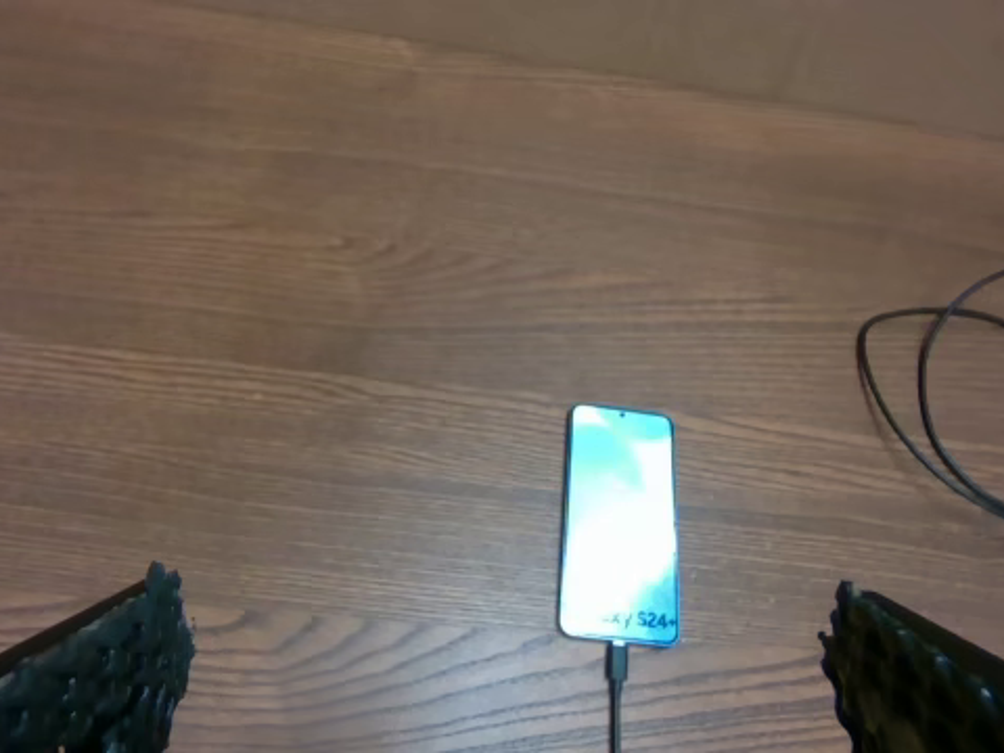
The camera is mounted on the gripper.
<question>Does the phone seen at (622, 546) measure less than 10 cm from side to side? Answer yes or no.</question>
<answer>yes</answer>
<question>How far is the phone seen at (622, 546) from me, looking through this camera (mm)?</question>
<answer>439 mm</answer>
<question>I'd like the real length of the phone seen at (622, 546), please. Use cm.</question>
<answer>15.4 cm</answer>
